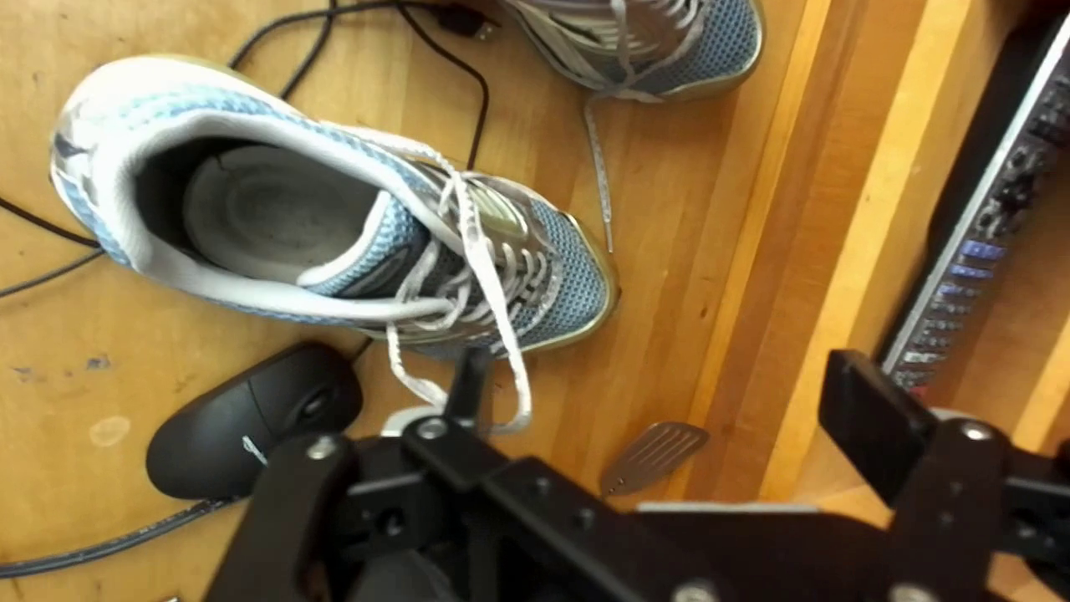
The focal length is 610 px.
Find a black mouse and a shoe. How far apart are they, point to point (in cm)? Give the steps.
Black mouse: pixel (295, 395), depth ≈ 30.5 cm
Shoe: pixel (689, 55), depth ≈ 31.6 cm
Difference in the image plane ≈ 26.4 cm
Depth difference = 31.6 − 30.5 = 1.1 cm
Straight-line distance = √(difference in the image plane² + depth difference²) = √(26.4² + 1.1²) = 26.4 cm
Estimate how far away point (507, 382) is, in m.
0.406
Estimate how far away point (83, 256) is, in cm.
26.0
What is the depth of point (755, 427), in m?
0.503
